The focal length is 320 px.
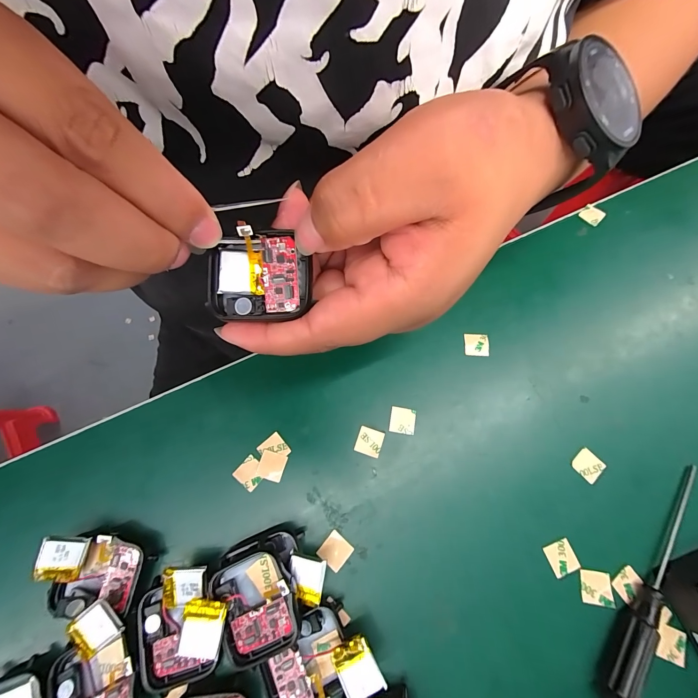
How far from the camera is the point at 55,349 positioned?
1.082 m

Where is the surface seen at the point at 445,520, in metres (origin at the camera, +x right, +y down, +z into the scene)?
(0.056, 0.100, 0.188)

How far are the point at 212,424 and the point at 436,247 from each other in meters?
0.167

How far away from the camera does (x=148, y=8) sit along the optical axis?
11.3 cm

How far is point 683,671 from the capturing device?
16.4 centimetres

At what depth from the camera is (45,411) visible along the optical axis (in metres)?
0.904

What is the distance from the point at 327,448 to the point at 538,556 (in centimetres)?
13.2

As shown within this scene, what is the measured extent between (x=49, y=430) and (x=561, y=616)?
1.133 m

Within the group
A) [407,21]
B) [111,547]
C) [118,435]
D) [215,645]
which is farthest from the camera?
[118,435]

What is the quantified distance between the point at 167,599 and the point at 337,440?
113 millimetres

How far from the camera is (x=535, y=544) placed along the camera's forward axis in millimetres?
183

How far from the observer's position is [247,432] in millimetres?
199

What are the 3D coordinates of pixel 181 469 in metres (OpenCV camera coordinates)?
(-0.101, 0.073, 0.196)

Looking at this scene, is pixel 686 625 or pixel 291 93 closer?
pixel 291 93

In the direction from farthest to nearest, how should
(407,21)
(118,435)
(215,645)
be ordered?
(118,435), (215,645), (407,21)

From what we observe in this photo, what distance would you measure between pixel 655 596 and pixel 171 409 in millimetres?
286

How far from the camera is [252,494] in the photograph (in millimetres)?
189

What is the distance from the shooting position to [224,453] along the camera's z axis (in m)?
0.196

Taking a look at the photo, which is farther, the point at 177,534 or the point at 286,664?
the point at 177,534

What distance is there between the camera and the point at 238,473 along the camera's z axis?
191mm

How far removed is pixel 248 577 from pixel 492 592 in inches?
5.14

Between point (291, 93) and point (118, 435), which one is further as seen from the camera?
point (118, 435)

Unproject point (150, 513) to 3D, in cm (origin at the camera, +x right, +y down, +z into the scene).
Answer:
(-11.5, 9.5, 18.7)
